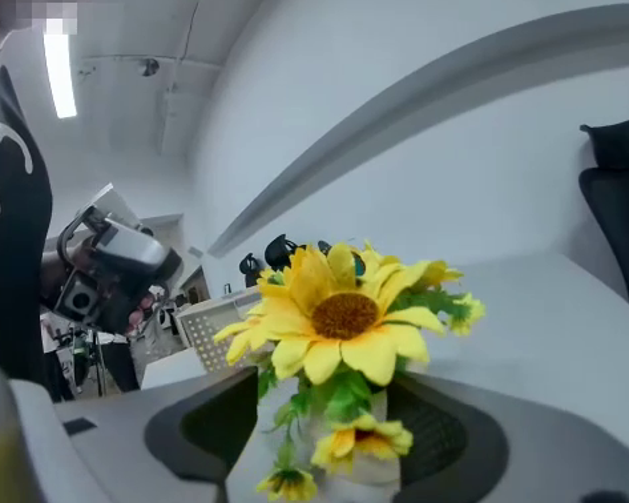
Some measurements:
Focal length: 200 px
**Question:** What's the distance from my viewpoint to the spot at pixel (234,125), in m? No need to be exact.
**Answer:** 1.5

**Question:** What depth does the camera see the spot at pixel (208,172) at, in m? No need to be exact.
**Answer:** 2.1

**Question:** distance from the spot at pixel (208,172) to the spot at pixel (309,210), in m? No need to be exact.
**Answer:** 1.5

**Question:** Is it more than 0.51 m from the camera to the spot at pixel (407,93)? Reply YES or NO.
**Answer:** YES

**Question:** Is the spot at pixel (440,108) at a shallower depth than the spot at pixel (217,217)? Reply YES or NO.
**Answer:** YES

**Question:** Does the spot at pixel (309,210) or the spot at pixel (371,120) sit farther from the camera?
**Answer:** spot at pixel (309,210)

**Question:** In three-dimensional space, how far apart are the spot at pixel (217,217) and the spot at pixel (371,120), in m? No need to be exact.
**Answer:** 1.8

